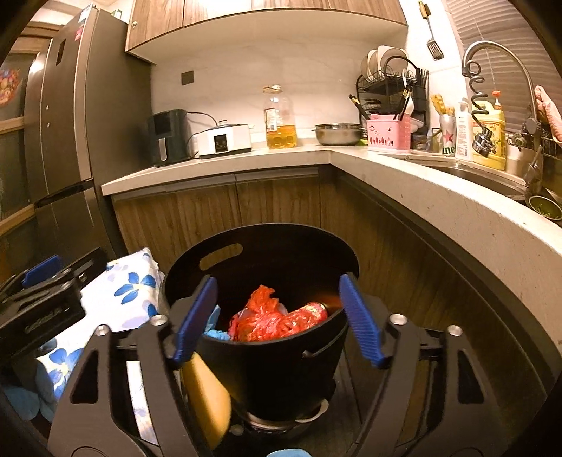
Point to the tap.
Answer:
[508,50]

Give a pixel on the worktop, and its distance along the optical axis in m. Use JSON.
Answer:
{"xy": [218, 163], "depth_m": 0.695}

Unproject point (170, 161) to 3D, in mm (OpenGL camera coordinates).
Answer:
(-552, 320, -959)

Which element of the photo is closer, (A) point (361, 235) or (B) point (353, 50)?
(A) point (361, 235)

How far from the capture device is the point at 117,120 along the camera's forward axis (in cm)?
75.7

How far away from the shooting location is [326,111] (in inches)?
44.21

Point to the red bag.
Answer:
[270, 320]

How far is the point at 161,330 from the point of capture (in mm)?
63

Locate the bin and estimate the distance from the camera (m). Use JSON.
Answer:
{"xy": [267, 348], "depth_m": 0.137}

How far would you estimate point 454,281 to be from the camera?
0.179m

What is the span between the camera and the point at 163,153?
92.8 centimetres

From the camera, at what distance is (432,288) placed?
225mm

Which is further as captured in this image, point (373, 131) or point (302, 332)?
point (373, 131)

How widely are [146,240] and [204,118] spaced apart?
0.774 metres

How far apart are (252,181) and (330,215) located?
311 millimetres

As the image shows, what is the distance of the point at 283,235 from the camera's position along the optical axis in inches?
13.10

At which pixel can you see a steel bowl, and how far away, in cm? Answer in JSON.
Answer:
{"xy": [337, 134], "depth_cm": 95.5}

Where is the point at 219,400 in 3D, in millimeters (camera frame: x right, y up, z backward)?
(-101, -303, -264)

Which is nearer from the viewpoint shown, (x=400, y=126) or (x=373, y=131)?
(x=400, y=126)

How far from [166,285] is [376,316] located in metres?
0.211

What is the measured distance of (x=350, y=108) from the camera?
1.111 meters

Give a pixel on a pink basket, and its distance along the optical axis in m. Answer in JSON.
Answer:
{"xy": [388, 134], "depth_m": 0.572}

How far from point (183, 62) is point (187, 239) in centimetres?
112.3
